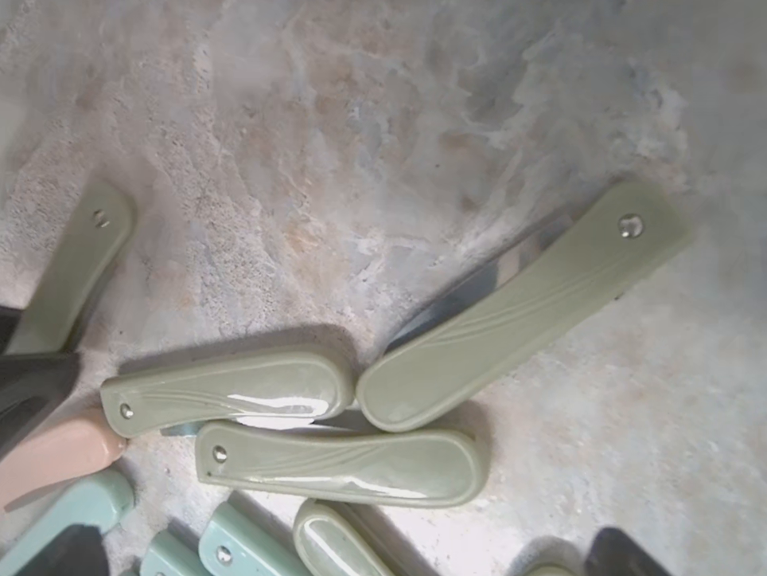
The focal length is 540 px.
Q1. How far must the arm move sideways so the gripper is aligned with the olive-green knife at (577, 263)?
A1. Right: 6.3 cm

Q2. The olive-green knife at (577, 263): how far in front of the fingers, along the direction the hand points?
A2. 6.4 cm

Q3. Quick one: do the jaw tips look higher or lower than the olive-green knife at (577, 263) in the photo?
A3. Lower

